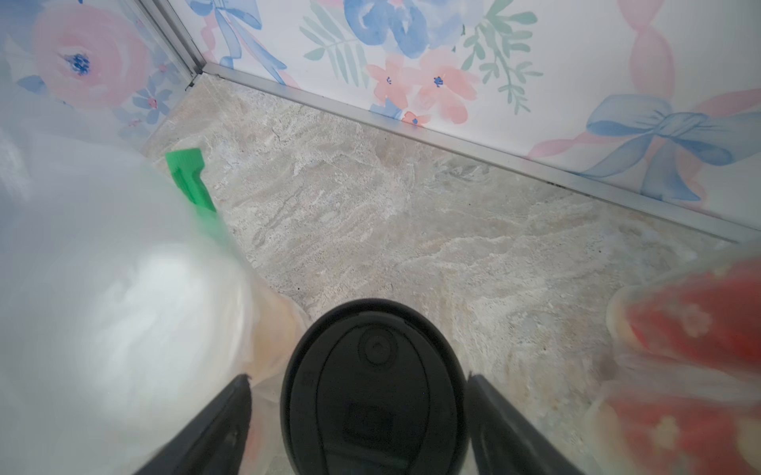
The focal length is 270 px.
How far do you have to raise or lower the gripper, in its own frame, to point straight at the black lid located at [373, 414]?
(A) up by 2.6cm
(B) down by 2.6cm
(B) down by 2.6cm
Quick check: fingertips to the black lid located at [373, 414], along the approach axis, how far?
0.8cm.
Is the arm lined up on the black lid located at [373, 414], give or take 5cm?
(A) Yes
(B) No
(A) Yes
